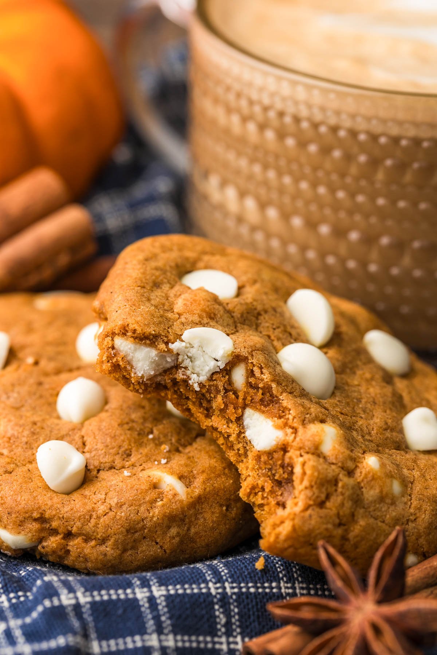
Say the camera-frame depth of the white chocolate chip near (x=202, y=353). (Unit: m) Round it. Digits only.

0.18

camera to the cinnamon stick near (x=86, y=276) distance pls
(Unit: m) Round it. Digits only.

0.25

